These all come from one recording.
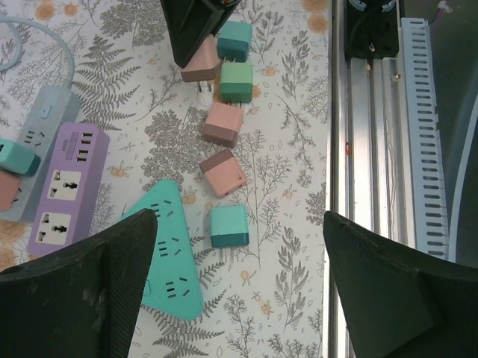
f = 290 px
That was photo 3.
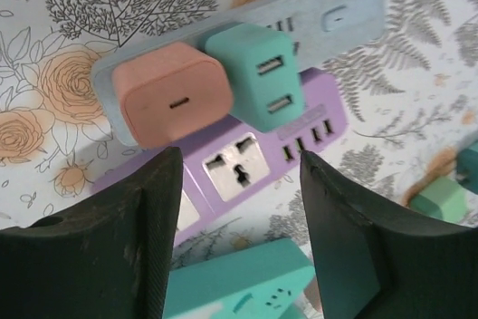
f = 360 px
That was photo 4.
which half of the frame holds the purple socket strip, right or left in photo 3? left
